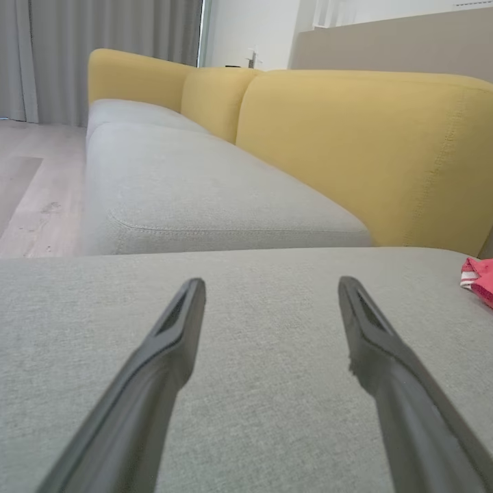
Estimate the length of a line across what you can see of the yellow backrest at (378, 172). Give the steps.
Physical size ≈ 40.5 cm
Opposite edges: (372, 237), (388, 73)
Size in the image = √((388 - 372)² + (237 - 73)²) = 165 px
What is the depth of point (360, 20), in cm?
162.1
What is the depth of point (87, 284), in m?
0.268
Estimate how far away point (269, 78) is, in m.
1.325
